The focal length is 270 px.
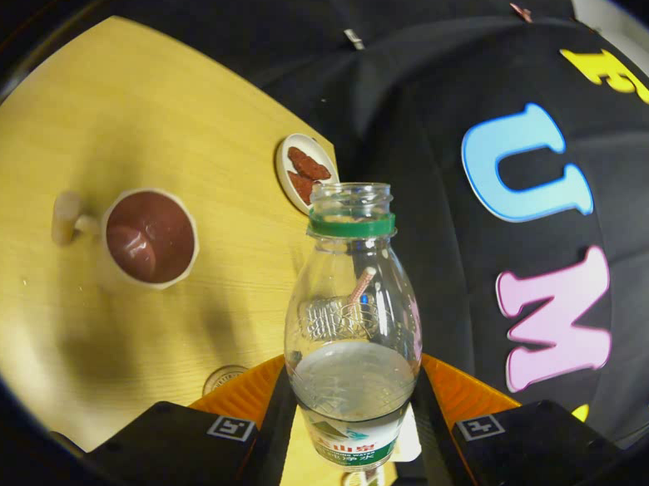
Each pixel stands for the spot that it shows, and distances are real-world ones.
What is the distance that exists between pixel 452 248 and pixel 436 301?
0.140m

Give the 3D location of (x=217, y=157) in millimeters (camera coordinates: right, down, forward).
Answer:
(-189, -169, 429)

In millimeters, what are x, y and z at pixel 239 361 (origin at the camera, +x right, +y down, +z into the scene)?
(-120, 183, 326)

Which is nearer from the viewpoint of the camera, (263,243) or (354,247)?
(354,247)

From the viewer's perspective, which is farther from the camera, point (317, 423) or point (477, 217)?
point (477, 217)

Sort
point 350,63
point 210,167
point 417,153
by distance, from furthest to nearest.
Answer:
point 350,63 > point 417,153 > point 210,167

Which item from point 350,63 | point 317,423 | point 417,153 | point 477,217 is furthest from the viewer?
point 350,63

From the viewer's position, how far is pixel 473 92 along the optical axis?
565 millimetres

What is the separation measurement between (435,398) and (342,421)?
44 mm

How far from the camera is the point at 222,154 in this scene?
0.441m

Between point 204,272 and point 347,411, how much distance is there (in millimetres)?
315

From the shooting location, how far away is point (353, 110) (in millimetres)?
788

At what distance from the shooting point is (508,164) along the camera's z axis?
50.4 centimetres

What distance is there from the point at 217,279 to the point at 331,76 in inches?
34.50

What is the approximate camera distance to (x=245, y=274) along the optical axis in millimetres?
415

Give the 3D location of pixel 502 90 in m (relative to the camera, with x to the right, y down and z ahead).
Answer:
(0.473, -0.496, 0.518)

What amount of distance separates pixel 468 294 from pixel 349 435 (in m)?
0.521

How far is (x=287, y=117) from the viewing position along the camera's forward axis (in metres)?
0.671

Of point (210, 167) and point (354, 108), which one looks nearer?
point (210, 167)

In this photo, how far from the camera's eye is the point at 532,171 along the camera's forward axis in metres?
0.473

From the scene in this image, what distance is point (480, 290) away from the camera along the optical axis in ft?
1.676

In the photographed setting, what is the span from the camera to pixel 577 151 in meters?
0.406

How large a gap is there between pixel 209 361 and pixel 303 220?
378 mm
